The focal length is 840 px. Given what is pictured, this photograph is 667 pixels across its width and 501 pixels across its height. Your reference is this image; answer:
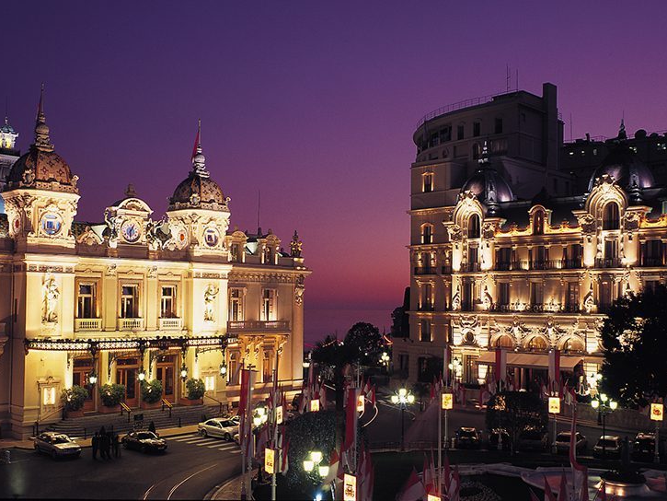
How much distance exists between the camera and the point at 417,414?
6395 centimetres

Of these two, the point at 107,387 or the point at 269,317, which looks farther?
the point at 269,317

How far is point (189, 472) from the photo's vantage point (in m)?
43.6

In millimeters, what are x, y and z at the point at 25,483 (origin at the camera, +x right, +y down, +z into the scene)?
(-14947, 11266, 40329)

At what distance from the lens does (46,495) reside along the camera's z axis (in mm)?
38193

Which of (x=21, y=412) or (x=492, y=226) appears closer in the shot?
(x=21, y=412)

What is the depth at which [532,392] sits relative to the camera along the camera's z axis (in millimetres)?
51363

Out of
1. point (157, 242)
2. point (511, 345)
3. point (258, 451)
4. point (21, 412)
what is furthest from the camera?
point (511, 345)

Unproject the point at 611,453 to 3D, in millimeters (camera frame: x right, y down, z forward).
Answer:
(15966, 11661, 48188)

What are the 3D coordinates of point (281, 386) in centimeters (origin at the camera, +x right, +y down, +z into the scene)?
(-408, 1074, 6602)

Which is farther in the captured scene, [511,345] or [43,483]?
[511,345]

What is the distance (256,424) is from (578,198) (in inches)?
1523

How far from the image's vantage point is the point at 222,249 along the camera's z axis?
65653 millimetres

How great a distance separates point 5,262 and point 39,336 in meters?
5.32

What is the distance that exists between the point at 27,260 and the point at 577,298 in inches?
1749

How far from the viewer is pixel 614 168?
71.2m

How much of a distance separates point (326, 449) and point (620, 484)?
45.5ft

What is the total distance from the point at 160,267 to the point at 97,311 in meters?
6.07

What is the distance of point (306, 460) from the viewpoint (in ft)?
121

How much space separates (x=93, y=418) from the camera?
54695 millimetres

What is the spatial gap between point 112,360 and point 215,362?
30.0 feet

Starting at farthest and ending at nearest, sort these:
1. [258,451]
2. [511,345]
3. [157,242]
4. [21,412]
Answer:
[511,345] → [157,242] → [21,412] → [258,451]

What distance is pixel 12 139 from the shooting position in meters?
68.1
